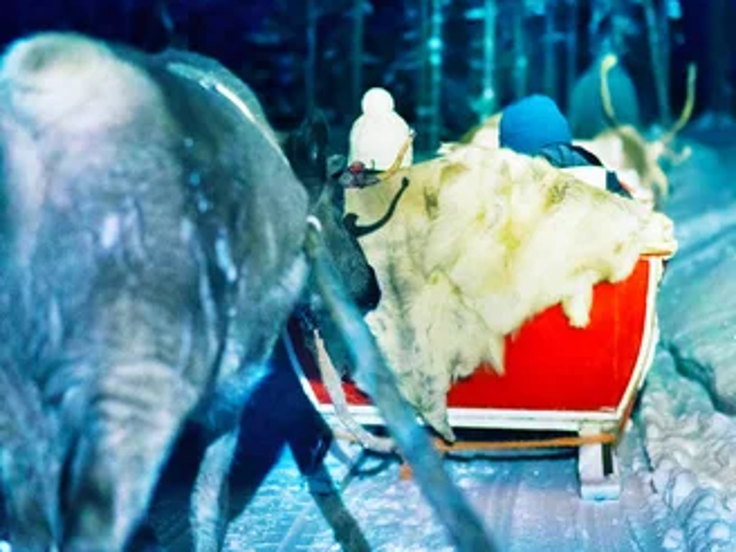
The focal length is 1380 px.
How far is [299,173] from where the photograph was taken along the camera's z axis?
4.80 m

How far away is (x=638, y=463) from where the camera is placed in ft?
24.4

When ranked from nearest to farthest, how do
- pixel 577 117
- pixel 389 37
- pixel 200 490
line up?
pixel 200 490 → pixel 577 117 → pixel 389 37

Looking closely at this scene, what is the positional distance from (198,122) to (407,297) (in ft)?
9.64

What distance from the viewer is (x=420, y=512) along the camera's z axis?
651cm

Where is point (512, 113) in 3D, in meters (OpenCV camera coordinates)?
(0.94, -1.06, 8.95)

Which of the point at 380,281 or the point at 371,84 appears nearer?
the point at 380,281

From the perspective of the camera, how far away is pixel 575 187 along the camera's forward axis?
21.6 feet

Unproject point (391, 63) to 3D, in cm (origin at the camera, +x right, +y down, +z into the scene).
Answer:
(68, -611, 3973)

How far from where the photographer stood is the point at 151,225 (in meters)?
3.36

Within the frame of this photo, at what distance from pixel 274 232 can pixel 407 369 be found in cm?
246

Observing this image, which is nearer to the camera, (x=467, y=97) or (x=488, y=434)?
(x=488, y=434)

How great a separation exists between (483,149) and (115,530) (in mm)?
3791

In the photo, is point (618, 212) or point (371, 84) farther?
point (371, 84)

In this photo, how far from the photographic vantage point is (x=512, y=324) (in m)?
6.33

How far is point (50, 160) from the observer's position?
334cm

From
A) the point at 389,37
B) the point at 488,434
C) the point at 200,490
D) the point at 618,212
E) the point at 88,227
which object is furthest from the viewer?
the point at 389,37

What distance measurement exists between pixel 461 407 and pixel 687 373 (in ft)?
9.69

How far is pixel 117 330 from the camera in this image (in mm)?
3298

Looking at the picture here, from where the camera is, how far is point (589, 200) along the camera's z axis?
255 inches

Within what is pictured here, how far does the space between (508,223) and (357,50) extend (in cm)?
2857

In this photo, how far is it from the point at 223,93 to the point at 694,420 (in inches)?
174

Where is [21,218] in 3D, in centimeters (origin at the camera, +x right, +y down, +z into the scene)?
(-82, -14, 335)
